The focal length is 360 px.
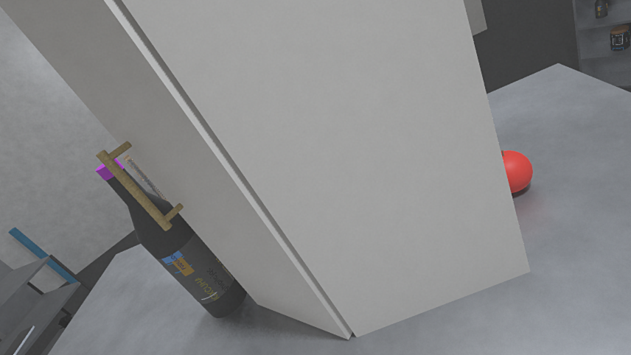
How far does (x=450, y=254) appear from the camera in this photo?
0.39m

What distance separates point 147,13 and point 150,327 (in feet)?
1.97

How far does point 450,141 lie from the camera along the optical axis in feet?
1.06

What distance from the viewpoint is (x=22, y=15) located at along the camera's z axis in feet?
1.11

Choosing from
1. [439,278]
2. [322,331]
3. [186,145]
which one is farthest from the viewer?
[322,331]

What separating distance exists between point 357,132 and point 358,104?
0.085ft

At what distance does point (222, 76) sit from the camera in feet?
0.93

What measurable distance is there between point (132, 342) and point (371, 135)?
61.4 centimetres

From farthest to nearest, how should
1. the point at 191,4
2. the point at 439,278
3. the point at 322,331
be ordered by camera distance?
the point at 322,331 > the point at 439,278 > the point at 191,4

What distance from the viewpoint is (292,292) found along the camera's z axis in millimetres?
445

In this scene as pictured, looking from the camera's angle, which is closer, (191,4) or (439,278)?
(191,4)

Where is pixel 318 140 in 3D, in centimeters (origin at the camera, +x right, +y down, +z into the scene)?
(0.2, -3.3, 31.4)

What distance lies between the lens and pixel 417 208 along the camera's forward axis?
1.172 feet

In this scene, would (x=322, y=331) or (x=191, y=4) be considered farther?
(x=322, y=331)

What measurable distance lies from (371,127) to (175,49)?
0.17 meters

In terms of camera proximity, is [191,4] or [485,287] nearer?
[191,4]

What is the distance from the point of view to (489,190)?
35.2 cm

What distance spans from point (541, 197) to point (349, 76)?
364mm

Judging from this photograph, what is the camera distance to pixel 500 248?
0.39 m

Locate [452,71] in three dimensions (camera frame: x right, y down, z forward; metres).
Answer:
(0.113, -0.087, 0.292)

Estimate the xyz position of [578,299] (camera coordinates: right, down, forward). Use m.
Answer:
(0.271, 0.126, 0.365)

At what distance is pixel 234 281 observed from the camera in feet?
1.95

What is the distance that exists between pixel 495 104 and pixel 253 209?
0.61m
